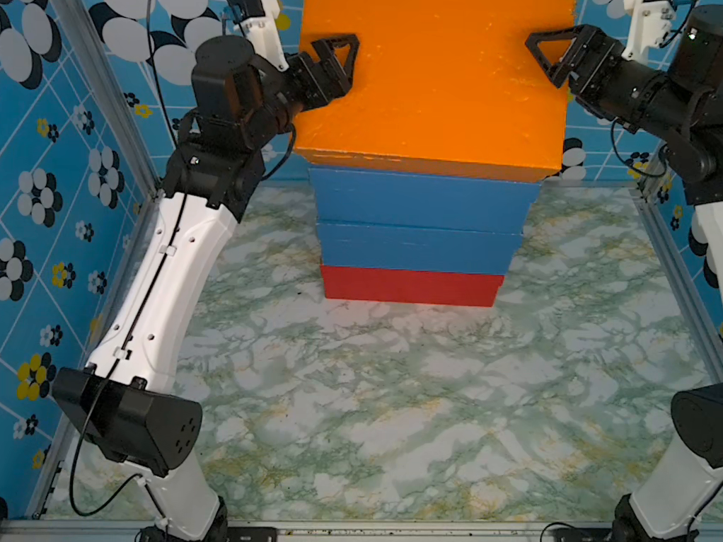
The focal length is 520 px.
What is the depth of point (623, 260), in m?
1.09
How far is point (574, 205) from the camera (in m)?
1.19
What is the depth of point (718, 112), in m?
0.46
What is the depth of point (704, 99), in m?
0.45
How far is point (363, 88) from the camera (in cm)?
65.2
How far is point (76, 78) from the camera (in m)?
0.97
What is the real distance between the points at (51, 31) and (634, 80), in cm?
91.0
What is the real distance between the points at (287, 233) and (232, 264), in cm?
13.5
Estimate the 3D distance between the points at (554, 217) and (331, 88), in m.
0.74
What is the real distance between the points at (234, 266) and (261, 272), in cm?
6.1
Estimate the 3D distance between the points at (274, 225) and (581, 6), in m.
0.75
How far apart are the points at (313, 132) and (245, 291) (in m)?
0.50
